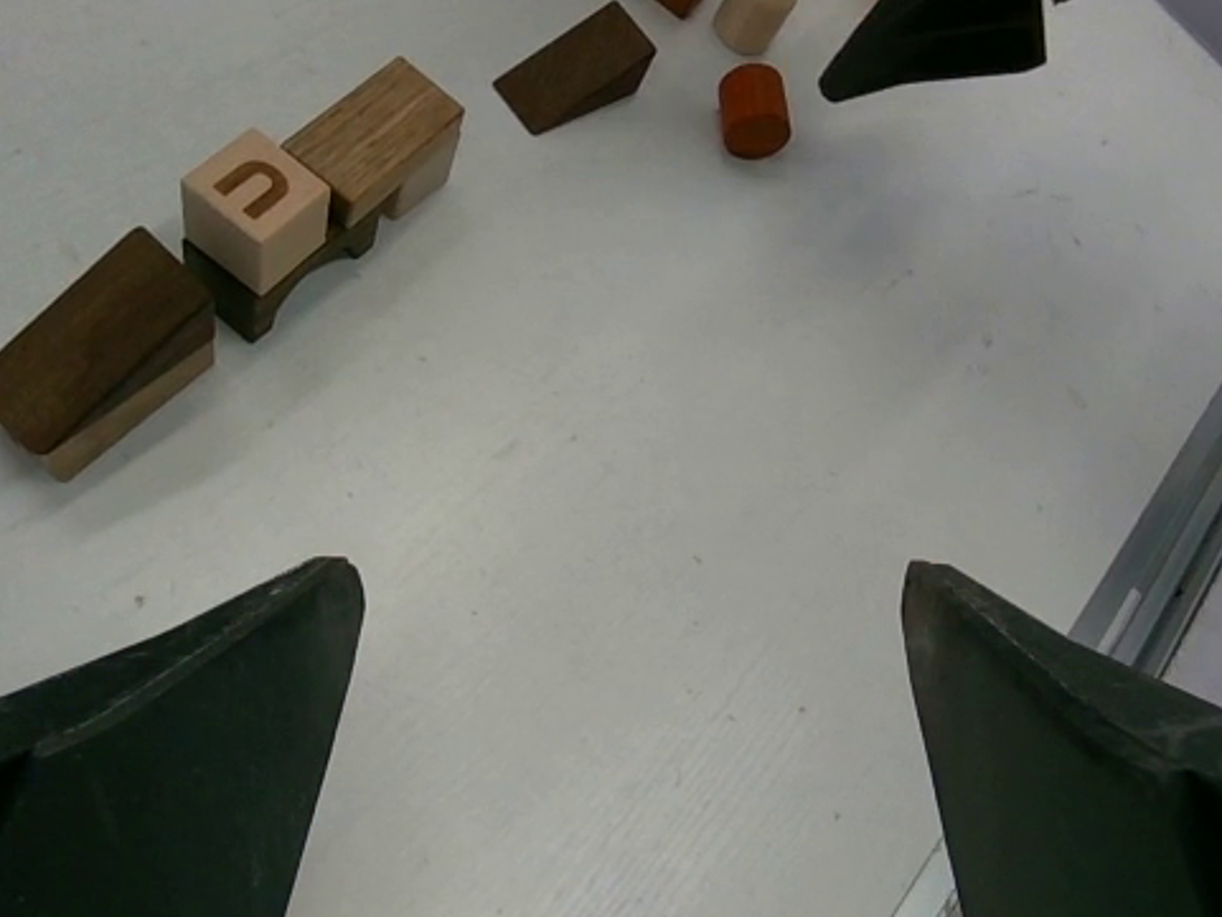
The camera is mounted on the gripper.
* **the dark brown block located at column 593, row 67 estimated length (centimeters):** 6.4
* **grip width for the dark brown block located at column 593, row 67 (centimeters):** 3.2
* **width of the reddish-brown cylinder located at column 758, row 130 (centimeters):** 3.0
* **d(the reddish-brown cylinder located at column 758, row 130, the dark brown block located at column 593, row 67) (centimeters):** 7.6
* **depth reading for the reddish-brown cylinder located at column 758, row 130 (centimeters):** 43.2
